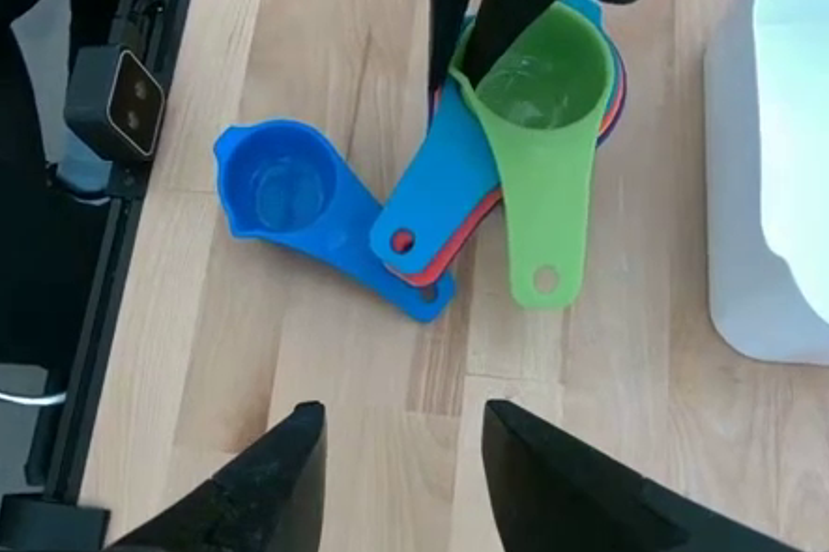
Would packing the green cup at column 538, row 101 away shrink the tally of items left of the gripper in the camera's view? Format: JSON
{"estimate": "no"}

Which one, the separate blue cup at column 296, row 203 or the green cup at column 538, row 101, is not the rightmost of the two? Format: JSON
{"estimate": "the separate blue cup"}

